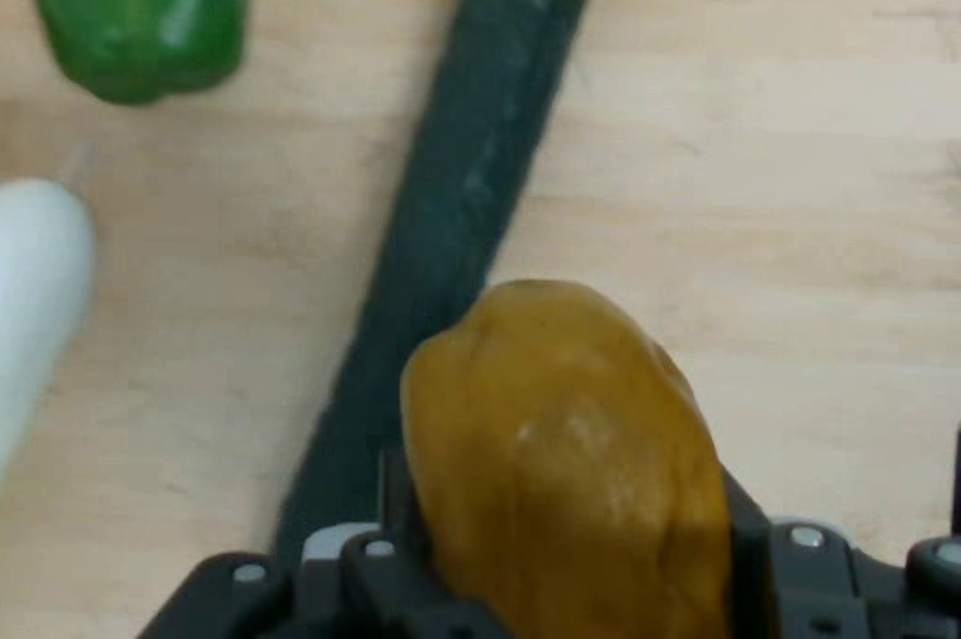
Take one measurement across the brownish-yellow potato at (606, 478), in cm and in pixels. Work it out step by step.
Real size ≈ 4.3 cm
Opposite edges: (419, 495), (719, 468)
Apparent size = √((719 − 419)² + (495 − 468)²) = 301 px
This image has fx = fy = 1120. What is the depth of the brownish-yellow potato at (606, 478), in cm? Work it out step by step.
Depth = focal length × real size ÷ apparent size = 1120 × 4.3 ÷ 301 = 16.0 cm
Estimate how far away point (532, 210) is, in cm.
36.0
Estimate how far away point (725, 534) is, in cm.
15.4
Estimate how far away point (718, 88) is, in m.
0.356
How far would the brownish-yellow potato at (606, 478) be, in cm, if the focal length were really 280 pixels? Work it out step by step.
Depth = focal length × real size ÷ apparent size = 280 × 4.3 ÷ 301 = 4.0 cm
